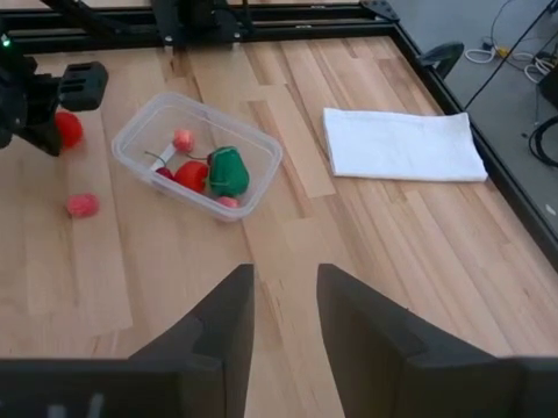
Q: What's the depth of pixel 535,171 in this frame? Answer in centimetres.
A: 186.3cm
Q: camera to pixel 49,70 distance pls
Answer in centimetres.
A: 49.9cm
Q: What is the distance between the camera and pixel 185,180? Answer in centimetres.
A: 41.7cm
Q: How far is pixel 335,155 from where the picture was taken? Answer in centimetres.
A: 52.2cm
Q: How far off is pixel 505,58 from whoever took this picture? Answer in centimetres.
A: 229.1cm
Q: Quick one: pixel 238,174 nearer the lens than pixel 286,122? (yes/no)
A: yes
